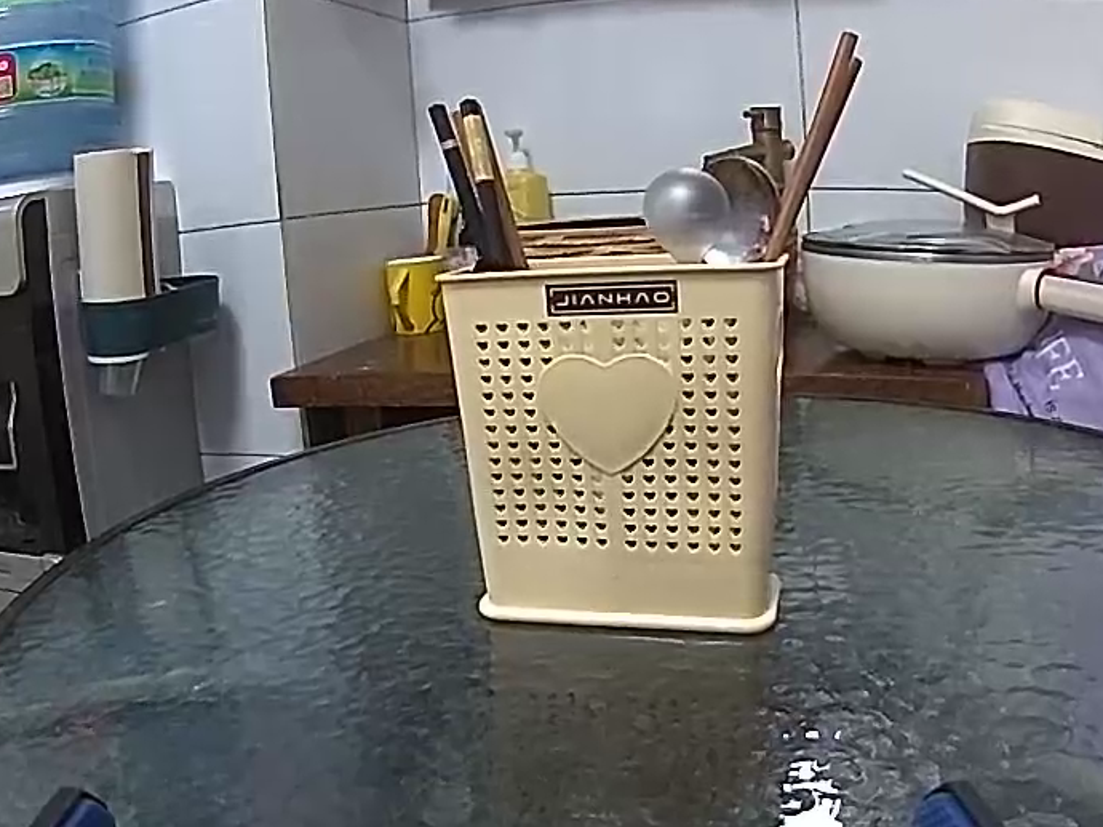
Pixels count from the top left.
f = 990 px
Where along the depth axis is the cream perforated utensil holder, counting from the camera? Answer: 39.9 cm
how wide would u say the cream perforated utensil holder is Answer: 13.3 cm
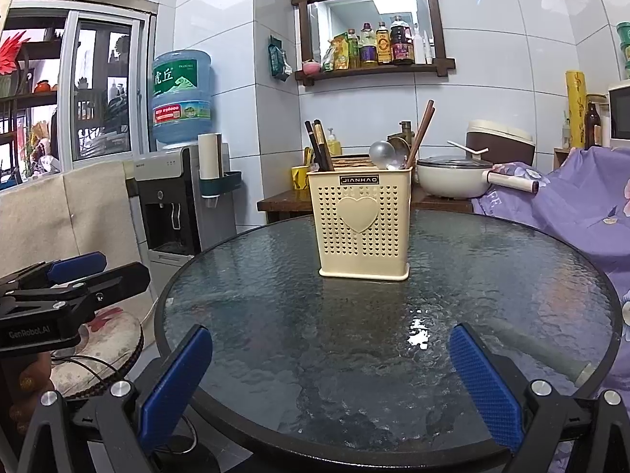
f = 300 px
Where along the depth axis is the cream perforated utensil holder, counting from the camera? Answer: 40.1 cm
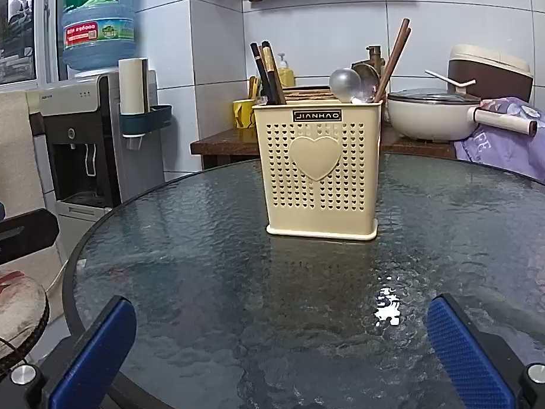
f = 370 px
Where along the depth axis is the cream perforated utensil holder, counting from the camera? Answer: 39.8 cm
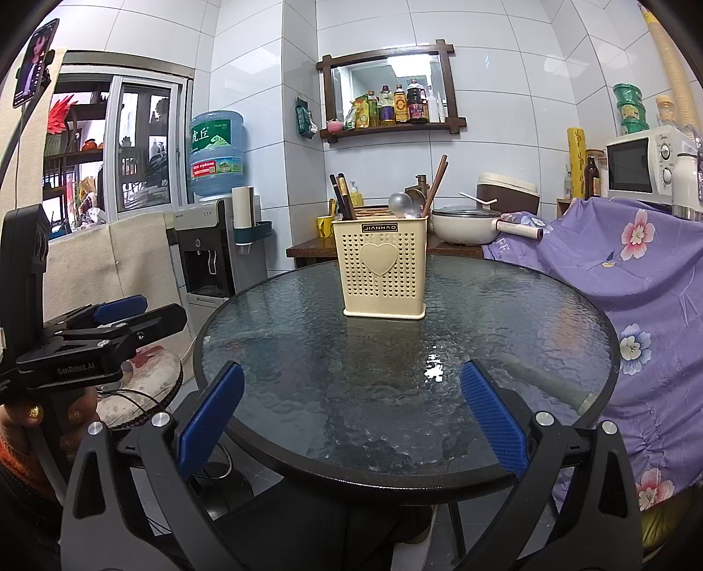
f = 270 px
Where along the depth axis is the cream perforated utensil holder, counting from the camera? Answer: 40.1 cm
